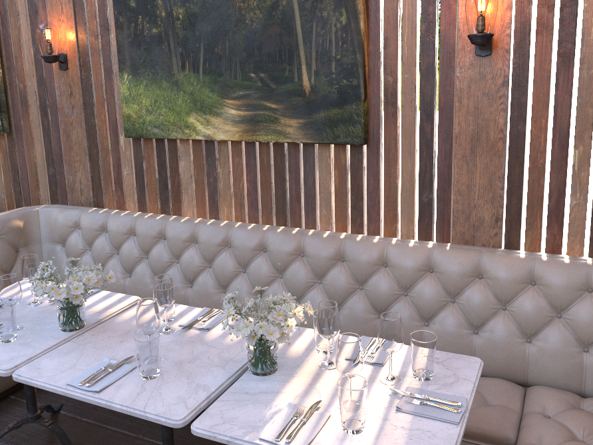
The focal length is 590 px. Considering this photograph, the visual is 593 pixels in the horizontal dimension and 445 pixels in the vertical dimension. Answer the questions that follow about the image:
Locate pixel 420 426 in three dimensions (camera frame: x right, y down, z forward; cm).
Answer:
(38, 62, 185)

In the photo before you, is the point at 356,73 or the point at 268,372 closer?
the point at 268,372

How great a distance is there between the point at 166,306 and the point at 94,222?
5.44ft

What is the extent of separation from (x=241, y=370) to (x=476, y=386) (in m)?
0.84

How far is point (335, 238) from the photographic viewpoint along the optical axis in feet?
10.5

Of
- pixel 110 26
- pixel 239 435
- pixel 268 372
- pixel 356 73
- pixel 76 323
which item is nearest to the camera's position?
pixel 239 435

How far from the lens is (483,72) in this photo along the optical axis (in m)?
2.82

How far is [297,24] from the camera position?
3.10 metres

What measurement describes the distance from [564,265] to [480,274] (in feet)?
1.24

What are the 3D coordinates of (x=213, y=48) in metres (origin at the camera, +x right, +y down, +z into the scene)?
(-0.48, -1.01, 3.36)

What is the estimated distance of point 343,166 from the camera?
129 inches

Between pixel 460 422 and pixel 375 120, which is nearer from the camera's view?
pixel 460 422

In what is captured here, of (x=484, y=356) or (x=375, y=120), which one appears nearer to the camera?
(x=484, y=356)

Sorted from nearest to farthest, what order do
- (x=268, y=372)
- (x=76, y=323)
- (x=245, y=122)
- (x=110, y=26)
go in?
(x=268, y=372) → (x=76, y=323) → (x=245, y=122) → (x=110, y=26)

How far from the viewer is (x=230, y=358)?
90.7 inches

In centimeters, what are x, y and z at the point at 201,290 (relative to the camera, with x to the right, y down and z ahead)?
(-56, 40, 351)

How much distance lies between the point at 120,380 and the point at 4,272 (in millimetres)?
2127

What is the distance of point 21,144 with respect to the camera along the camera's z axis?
14.3 ft

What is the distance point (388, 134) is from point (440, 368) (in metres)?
1.37

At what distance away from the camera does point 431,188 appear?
10.1 feet

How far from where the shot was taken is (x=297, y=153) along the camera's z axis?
3373 mm

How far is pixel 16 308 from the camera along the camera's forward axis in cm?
285

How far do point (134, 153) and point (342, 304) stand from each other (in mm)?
1754
